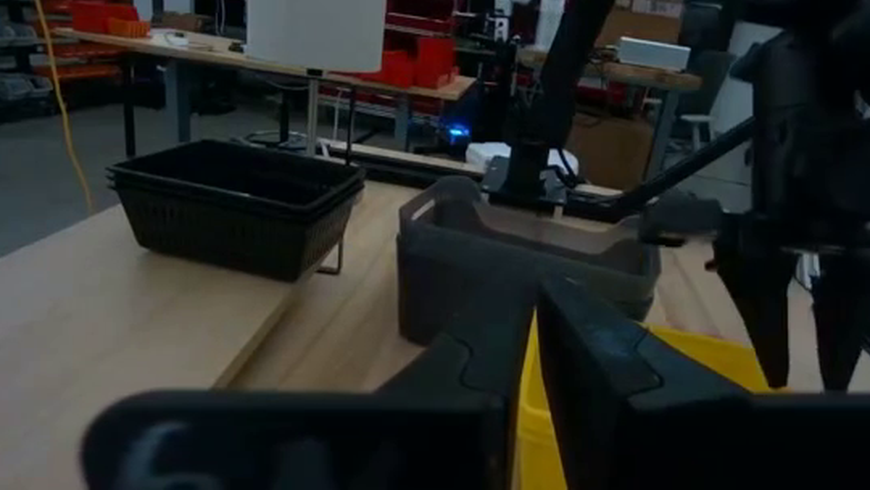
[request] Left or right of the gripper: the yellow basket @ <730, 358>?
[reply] right
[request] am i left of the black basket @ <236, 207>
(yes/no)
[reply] no
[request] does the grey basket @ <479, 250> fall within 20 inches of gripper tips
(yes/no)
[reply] yes
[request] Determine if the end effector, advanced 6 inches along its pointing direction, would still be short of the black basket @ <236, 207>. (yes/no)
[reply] yes
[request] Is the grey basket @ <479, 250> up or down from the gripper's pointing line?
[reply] down
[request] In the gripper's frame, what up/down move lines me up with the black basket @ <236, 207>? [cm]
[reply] down 7.1 centimeters
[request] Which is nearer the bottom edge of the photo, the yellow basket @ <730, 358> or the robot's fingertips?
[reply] the yellow basket @ <730, 358>
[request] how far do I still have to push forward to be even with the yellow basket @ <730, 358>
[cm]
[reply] 19.8 centimeters
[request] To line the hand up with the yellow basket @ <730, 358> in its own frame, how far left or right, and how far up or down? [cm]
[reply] right 15.2 centimeters, down 16.2 centimeters
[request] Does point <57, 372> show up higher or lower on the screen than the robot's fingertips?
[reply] lower
